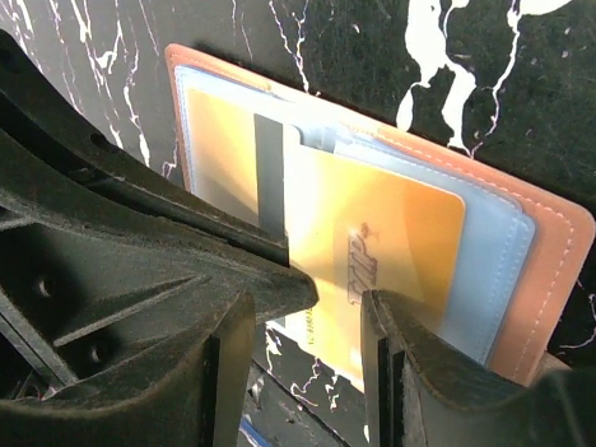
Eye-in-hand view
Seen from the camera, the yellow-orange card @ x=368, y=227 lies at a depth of fourteen centimetres.
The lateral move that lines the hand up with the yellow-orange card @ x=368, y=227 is two centimetres to the right.
